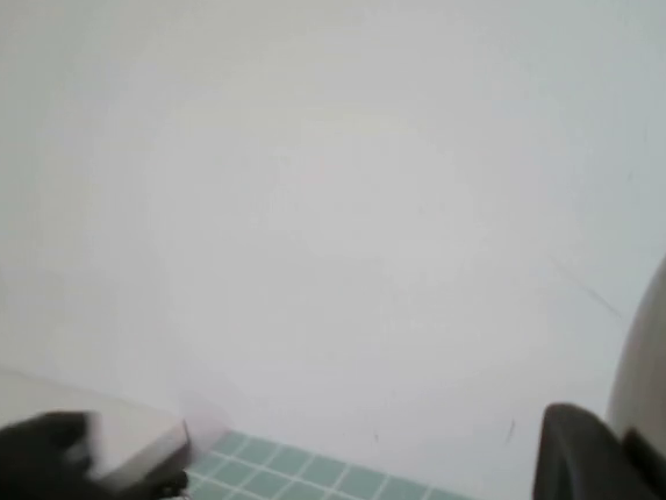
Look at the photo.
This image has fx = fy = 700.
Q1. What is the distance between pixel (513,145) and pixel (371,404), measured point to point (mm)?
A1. Best guess: 300 mm.

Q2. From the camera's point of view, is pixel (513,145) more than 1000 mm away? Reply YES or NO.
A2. NO

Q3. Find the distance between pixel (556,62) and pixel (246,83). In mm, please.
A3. 288 mm

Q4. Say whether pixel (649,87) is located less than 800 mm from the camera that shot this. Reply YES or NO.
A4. YES

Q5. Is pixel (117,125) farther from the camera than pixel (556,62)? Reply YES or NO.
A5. YES

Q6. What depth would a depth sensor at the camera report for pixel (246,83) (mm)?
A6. Around 669 mm.

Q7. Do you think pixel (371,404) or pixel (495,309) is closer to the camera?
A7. Going with pixel (495,309).

